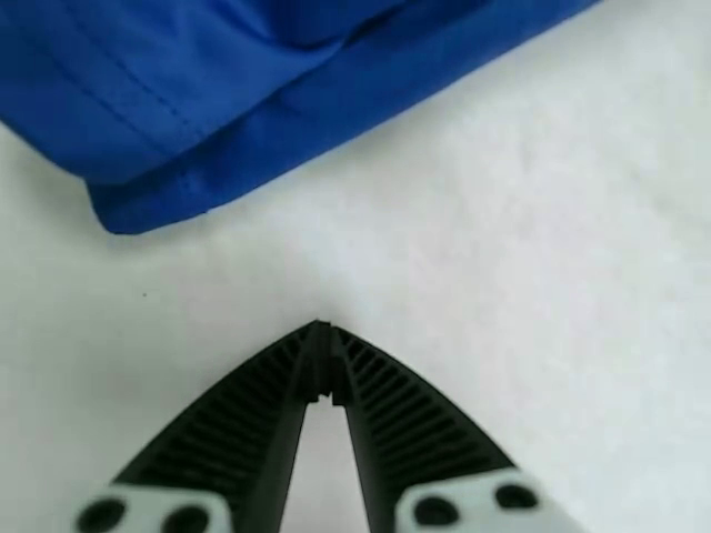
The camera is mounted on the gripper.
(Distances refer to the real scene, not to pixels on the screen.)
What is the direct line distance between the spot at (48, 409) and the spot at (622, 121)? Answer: 16.7 cm
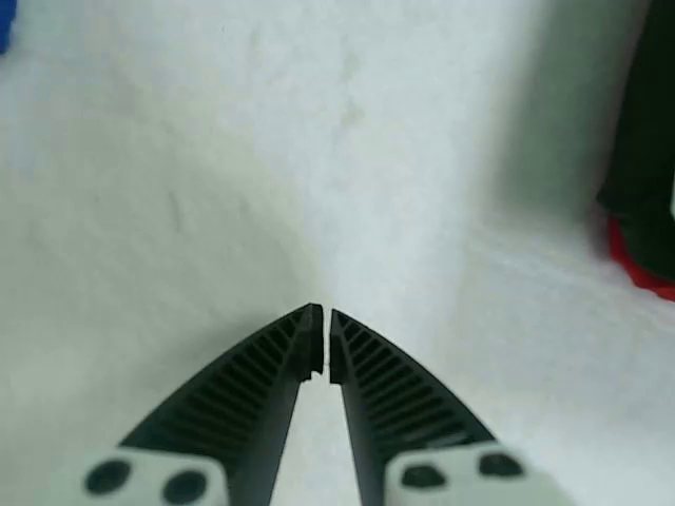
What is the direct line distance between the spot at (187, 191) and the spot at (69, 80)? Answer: 4.2 cm
